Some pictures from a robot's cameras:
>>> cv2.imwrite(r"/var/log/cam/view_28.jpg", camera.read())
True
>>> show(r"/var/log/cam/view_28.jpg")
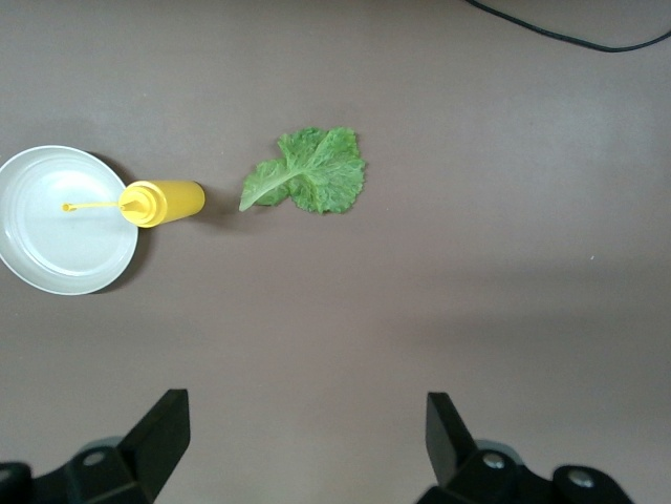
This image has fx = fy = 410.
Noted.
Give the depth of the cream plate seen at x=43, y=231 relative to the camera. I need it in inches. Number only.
21.7
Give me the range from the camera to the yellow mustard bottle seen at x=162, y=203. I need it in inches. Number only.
16.5
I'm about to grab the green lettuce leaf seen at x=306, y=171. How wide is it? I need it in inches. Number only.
5.6
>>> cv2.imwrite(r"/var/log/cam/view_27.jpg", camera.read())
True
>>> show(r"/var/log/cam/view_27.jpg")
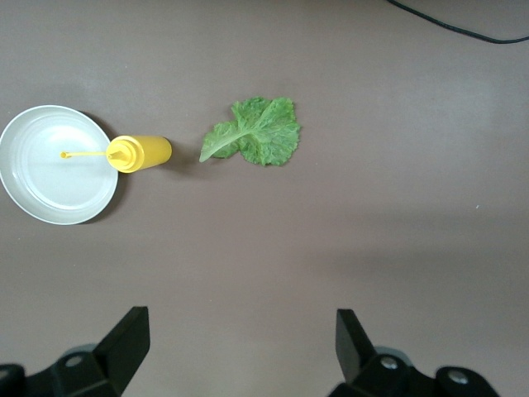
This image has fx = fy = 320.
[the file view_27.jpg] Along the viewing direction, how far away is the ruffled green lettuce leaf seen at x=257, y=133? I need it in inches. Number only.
20.4
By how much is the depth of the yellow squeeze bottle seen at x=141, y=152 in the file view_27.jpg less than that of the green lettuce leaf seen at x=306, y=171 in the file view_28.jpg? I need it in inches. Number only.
4.2
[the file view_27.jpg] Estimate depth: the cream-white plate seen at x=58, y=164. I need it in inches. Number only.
21.5
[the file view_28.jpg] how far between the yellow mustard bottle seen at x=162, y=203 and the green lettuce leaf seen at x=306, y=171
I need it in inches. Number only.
7.2
